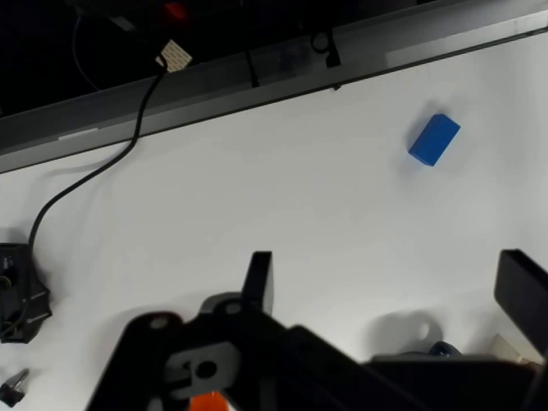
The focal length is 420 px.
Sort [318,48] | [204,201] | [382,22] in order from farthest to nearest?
1. [318,48]
2. [382,22]
3. [204,201]

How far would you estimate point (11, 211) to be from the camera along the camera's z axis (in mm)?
569

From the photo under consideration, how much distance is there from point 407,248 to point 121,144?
0.398 m

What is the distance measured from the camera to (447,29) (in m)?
0.695

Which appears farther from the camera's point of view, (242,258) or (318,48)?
(318,48)

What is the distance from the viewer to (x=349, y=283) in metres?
0.571

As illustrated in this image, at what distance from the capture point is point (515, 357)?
542mm

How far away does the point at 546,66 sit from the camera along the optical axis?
0.509 metres

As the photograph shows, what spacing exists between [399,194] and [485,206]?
12.0 centimetres

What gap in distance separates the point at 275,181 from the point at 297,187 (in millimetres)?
30

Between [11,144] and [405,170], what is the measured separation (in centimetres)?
79.0

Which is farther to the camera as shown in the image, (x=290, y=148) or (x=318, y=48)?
(x=318, y=48)

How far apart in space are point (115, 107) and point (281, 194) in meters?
0.489

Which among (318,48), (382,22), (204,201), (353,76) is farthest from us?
(318,48)

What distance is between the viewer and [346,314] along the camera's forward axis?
58.0 centimetres

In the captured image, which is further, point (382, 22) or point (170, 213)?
point (382, 22)

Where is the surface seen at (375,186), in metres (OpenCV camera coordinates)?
(0.134, -0.025, 0.544)

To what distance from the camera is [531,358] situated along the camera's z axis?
1.764ft

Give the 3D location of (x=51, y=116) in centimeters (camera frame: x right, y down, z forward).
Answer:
(-44.4, -17.8, 87.9)

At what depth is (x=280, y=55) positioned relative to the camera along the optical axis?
83.5cm

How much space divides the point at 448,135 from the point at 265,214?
9.92 inches

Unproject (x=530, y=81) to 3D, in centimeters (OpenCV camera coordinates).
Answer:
(32.8, -15.9, 51.3)

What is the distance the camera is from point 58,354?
60.7 centimetres
